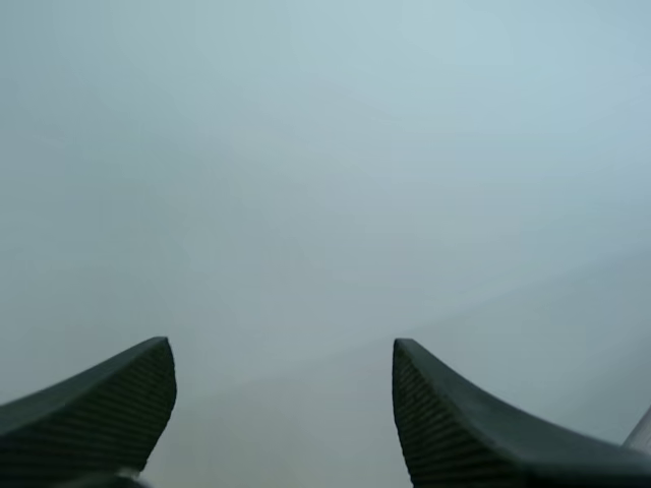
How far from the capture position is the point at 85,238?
34.7cm

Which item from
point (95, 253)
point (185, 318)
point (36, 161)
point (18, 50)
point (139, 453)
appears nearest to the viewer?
point (139, 453)

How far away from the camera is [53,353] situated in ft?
1.319

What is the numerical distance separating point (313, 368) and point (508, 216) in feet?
0.781

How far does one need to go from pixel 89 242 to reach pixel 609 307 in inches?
19.17

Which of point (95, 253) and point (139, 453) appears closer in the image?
point (139, 453)

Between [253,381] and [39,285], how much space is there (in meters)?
0.226

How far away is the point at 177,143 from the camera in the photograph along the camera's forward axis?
0.312m

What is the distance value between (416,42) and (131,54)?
207 millimetres

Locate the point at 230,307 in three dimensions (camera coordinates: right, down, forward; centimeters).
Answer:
(-9.3, 5.7, 37.7)

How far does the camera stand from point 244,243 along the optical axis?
0.348 meters

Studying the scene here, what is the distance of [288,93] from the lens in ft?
0.970

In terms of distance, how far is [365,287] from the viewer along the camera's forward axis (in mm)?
366

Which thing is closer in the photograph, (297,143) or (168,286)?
(297,143)

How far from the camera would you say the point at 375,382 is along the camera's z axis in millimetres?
413

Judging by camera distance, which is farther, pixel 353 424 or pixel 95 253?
pixel 353 424

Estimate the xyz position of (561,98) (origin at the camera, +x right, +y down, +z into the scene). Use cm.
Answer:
(17.7, -11.3, 29.5)

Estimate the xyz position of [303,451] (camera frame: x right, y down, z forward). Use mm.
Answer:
(-28, 238, 457)

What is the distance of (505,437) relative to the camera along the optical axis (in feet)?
0.198

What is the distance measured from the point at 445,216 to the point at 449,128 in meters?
0.073

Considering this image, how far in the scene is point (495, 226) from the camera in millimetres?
339

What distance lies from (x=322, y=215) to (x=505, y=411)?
273 millimetres

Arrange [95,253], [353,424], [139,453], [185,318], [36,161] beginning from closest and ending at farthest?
[139,453] → [36,161] → [95,253] → [185,318] → [353,424]
